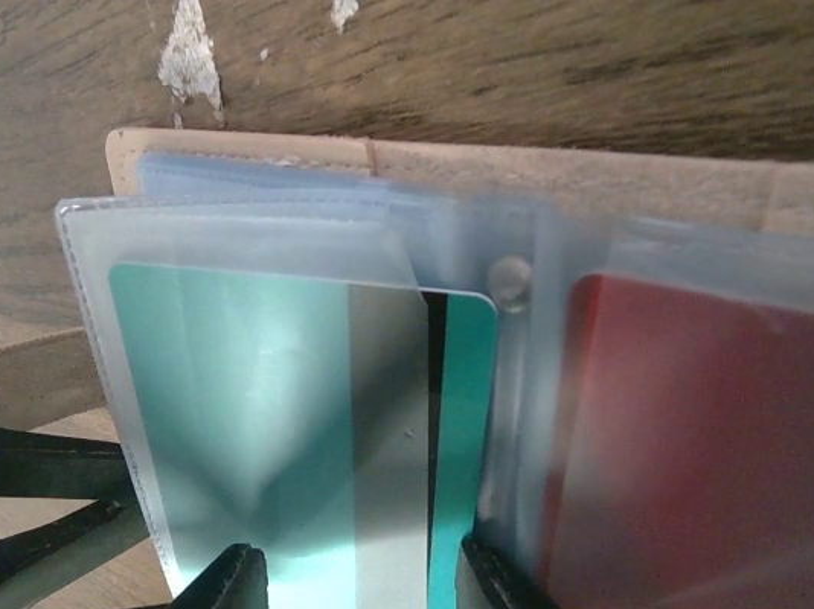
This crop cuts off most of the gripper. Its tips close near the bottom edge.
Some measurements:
TCP vertical move in camera frame for the teal plastic credit card at column 279, row 457 ... Up
lateral correction for the tan folding card holder at column 554, row 160 ... Right: 2 cm
vertical aim offset for the tan folding card holder at column 554, row 160, gripper frame ... Up: 6 cm
